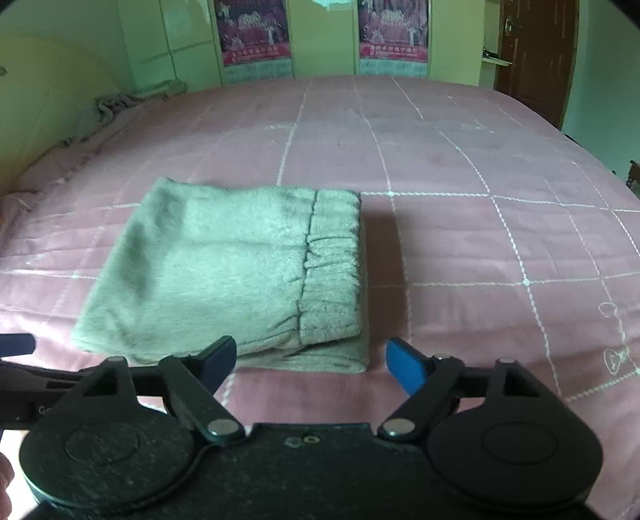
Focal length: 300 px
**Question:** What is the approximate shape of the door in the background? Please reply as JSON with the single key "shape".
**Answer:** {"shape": "rectangular"}

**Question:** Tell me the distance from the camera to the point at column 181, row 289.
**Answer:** Roughly 26.1 cm.

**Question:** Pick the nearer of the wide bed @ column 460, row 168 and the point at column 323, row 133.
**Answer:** The wide bed @ column 460, row 168.

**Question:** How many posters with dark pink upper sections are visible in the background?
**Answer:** Two posters

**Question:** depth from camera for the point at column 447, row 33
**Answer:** Roughly 112.2 cm.

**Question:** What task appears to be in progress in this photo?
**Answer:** Folding a garment

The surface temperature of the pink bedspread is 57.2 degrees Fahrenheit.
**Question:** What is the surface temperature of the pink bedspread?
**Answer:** The surface temperature of the pink bedspread is 57.2 degrees Fahrenheit.

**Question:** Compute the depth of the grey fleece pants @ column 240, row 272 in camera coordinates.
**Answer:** Roughly 25.1 cm.

